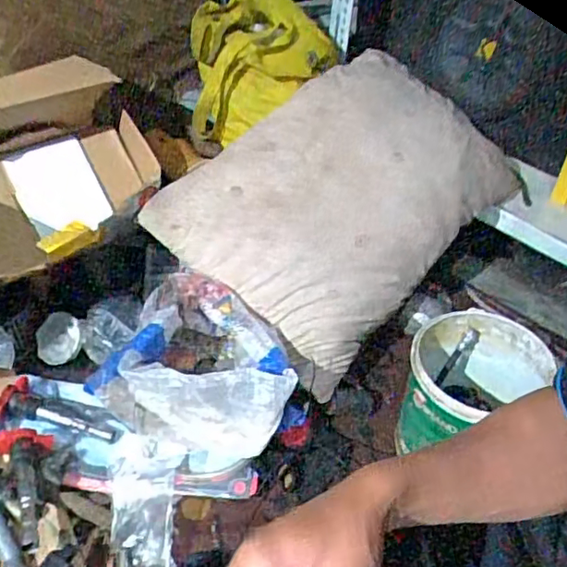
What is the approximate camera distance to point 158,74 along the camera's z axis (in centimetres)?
98.1

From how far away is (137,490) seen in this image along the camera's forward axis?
0.75 m

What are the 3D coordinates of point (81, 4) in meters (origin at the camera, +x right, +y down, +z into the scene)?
(-0.321, -0.445, 0.936)

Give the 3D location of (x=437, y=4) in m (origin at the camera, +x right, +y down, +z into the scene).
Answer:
(0.275, -0.500, 1.052)

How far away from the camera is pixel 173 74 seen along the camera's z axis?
0.99 metres

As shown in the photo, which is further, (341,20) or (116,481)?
(341,20)

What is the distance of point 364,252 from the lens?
852 millimetres

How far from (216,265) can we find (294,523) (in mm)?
514

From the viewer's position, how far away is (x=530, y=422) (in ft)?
1.43

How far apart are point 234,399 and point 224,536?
205 millimetres

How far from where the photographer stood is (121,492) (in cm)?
73.9

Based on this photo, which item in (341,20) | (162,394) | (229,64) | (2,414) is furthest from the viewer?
(341,20)

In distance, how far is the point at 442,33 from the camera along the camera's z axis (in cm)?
104.1

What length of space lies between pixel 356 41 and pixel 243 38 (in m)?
0.31

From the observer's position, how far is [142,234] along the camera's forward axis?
846mm

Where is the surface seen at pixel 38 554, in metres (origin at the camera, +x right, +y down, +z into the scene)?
(-0.279, 0.308, 0.668)

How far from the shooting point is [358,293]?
0.84 metres

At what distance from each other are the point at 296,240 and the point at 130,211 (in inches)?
9.30

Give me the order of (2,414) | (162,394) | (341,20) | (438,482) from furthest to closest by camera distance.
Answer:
1. (341,20)
2. (2,414)
3. (162,394)
4. (438,482)

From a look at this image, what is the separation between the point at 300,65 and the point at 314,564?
32.78 inches

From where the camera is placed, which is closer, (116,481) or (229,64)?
(116,481)

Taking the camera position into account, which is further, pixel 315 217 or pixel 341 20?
pixel 341 20
